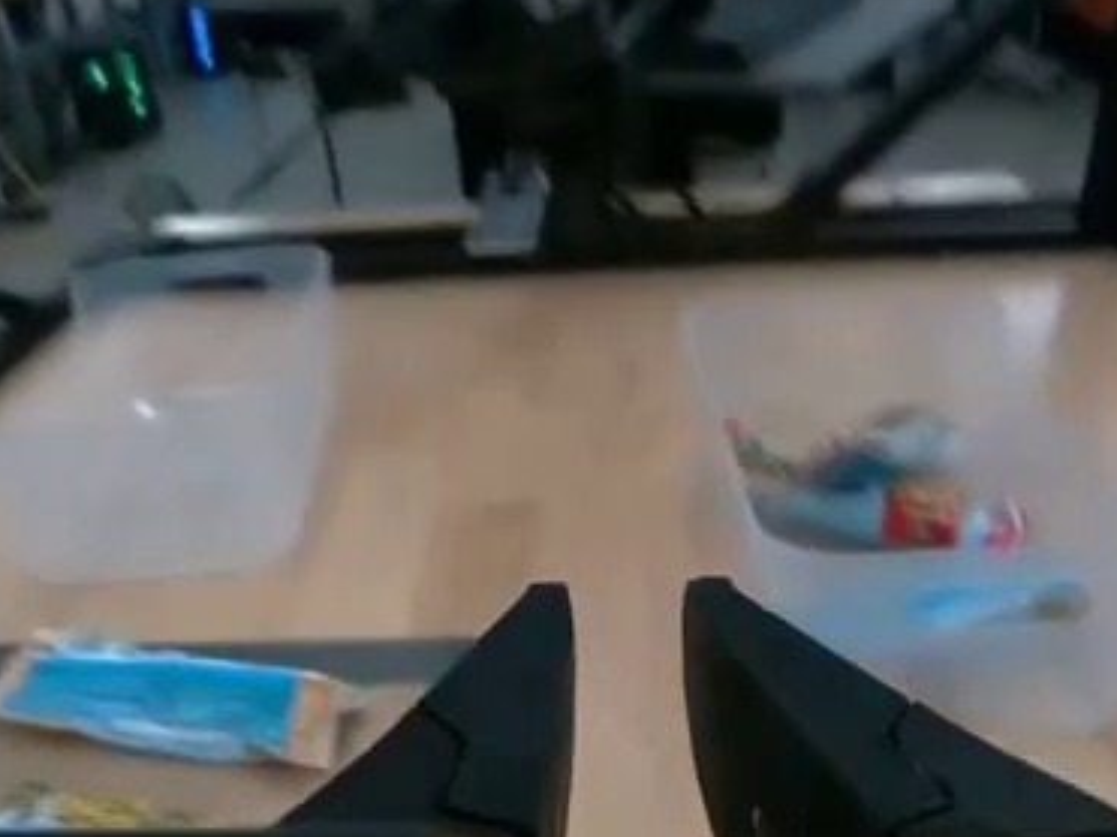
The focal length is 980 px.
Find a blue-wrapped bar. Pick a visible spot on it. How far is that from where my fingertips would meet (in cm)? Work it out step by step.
Where the fingertips would meet: at (619, 610), depth ≈ 11.0 cm
Blue-wrapped bar: at (170, 696), depth ≈ 34.3 cm
Forward = object depth - fingertip depth = 34.3 - 11.0 = 23.3 cm
Right of the fingertips ≈ -13.7 cm
Down from the fingertips ≈ 7.2 cm
Straight-line distance = sqrt(forward^2 + right^2 + down^2) = sqrt(23.3^2 + (-13.7)^2 + 7.2^2) = 28.0 cm
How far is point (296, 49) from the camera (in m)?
1.167
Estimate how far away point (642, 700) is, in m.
0.344
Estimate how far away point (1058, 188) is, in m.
0.723
